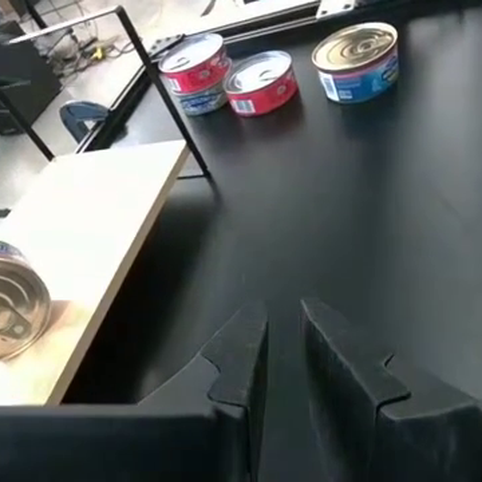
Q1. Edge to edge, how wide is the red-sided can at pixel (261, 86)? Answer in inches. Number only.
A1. 3.2

